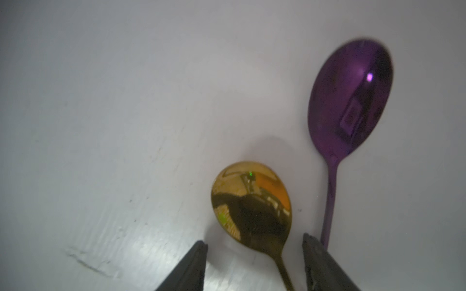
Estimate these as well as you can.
Based on this wrist cam shot, is the purple spoon left of where the TCP is now? Answer yes or no. no
What's the approach distance from the fingertips to the purple spoon? Measure in centimetres. 2.7 cm
